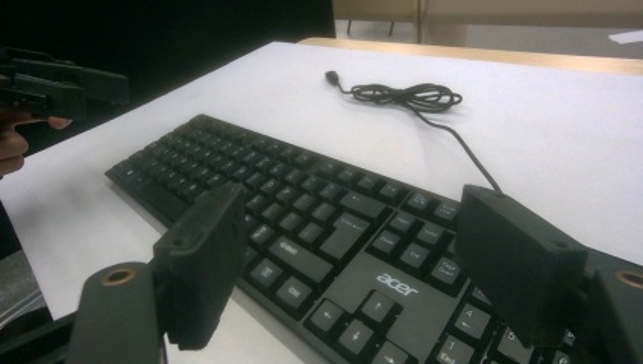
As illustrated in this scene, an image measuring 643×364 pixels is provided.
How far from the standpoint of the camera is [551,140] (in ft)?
0.906

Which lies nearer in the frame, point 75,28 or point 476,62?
point 476,62

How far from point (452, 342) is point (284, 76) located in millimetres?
441

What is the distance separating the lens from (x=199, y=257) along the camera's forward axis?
2.65 inches

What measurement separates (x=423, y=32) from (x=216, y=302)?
1910 millimetres

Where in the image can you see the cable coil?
[405, 96]

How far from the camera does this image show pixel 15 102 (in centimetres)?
22.9

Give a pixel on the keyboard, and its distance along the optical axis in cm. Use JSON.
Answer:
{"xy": [304, 197], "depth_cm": 24.3}

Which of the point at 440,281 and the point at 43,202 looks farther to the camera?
the point at 43,202

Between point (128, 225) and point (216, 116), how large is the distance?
0.196 m

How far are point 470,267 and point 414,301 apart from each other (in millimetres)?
88

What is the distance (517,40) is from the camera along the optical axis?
1800 millimetres

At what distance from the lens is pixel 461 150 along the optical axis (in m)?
0.288

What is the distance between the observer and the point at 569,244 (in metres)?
0.066

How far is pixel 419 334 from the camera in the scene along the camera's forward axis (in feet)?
0.517

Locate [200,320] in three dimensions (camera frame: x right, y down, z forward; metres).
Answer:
(-0.025, 0.029, 0.069)

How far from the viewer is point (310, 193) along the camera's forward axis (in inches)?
9.82

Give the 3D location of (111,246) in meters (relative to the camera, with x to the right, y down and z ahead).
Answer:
(-0.175, 0.054, 0.274)

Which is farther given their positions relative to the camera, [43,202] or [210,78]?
[210,78]
